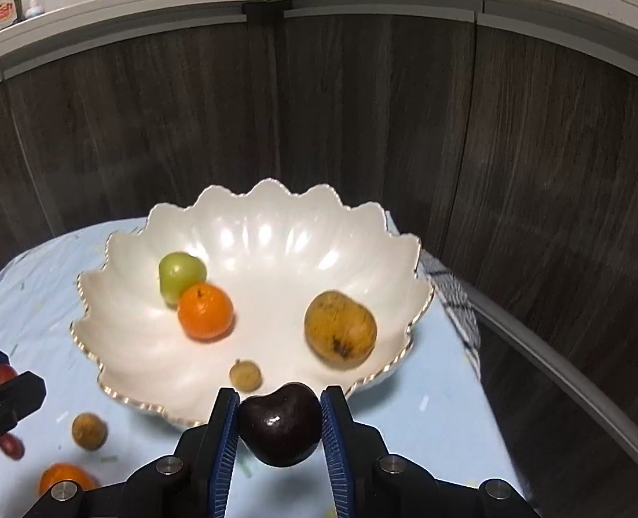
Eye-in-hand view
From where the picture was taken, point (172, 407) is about 216 millimeters away.
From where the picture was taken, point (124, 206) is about 535 millimeters away.
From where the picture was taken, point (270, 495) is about 187 millimeters away.
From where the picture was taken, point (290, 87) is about 574 millimeters away.
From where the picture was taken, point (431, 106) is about 378 millimeters away.
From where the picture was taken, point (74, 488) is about 51 millimeters away.
